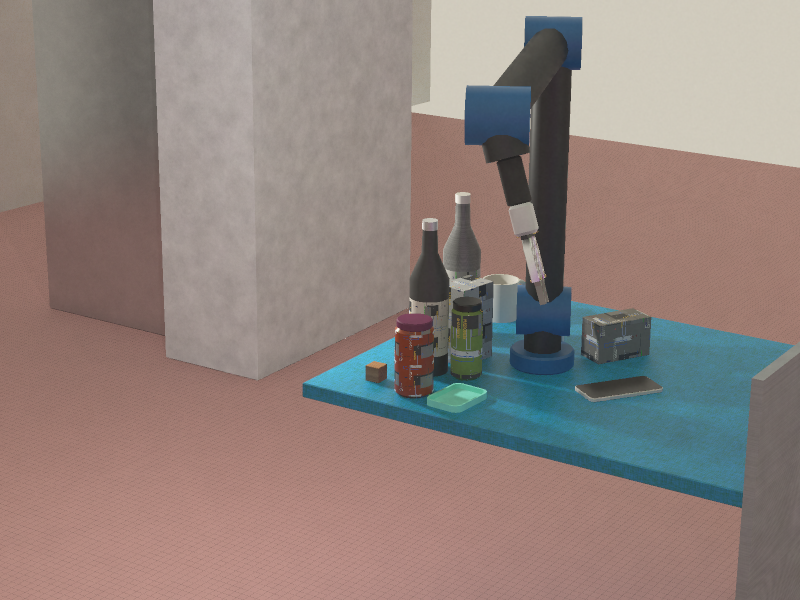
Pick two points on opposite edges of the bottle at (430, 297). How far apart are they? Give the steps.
Real span ~ 7.4 cm
Edges: (409, 297), (448, 297)
Apparent span = 448 - 409 = 39 px
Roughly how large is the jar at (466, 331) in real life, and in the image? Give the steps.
Real span ~ 15.9 cm
Edges: (466, 380), (467, 297)
Apparent span = sqrt((467 - 466)**2 + (380 - 297)**2) = 83 px
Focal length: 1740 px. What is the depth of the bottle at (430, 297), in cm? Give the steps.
Distance from the camera = focal length * real span / apparent span = 1740 * 7.4 / 39 = 330.2 cm
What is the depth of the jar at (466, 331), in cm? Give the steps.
Distance from the camera = focal length * real span / apparent span = 1740 * 15.9 / 83 = 333.3 cm
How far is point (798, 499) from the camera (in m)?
3.018
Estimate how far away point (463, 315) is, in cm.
326.9
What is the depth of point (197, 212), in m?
5.064
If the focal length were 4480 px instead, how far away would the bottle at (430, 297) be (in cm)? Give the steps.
Distance from the camera = focal length * real span / apparent span = 4480 * 7.4 / 39 = 850.1 cm
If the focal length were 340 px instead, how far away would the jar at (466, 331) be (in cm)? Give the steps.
Distance from the camera = focal length * real span / apparent span = 340 * 15.9 / 83 = 65.1 cm
